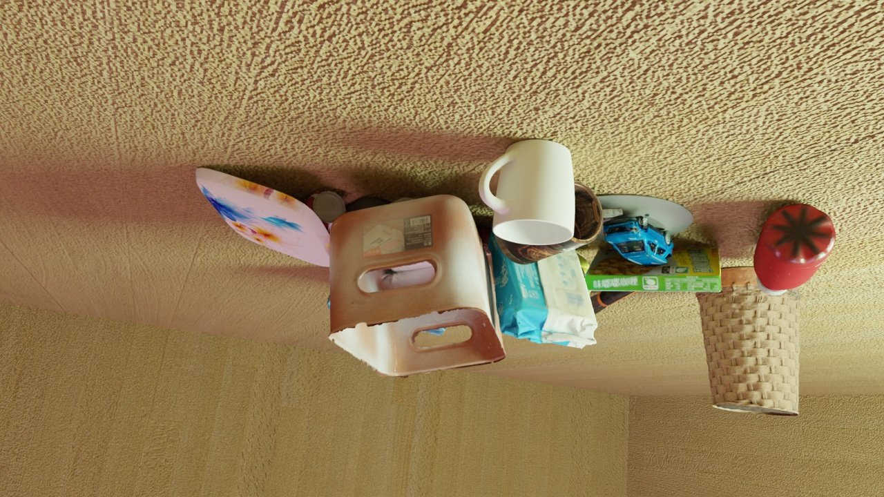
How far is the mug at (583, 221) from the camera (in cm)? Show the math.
Endpoints: (508, 258), (598, 200)
Physical span ≈ 12.9 cm
Span in pixels = √((598 − 508)² + (258 − 200)²) = 107 px
Focal length ≈ 630 px
Depth = focal length × physical span ÷ span in pixels = 630 × 12.9 ÷ 107 = 76.0 cm
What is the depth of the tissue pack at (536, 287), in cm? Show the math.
Endpoints: (491, 233), (593, 344)
Physical span ≈ 19.5 cm
Span in pixels = √((593 − 491)² + (344 − 233)²) = 151 px
Depth = focal length × physical span ÷ span in pixels = 630 × 19.5 ÷ 151 = 81.4 cm
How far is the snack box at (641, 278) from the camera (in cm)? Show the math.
Endpoints: (588, 270), (720, 269)
Physical span ≈ 18.2 cm
Span in pixels = √((720 − 588)² + (270 − 269)²) = 132 px
Depth = focal length × physical span ÷ span in pixels = 630 × 18.2 ÷ 132 = 86.9 cm
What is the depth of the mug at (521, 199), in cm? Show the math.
Endpoints: (526, 139), (526, 244)
Physical span ≈ 10.6 cm
Span in pixels = 244 − 139 = 105 px
Depth = focal length × physical span ÷ span in pixels = 630 × 10.6 ÷ 105 = 63.6 cm
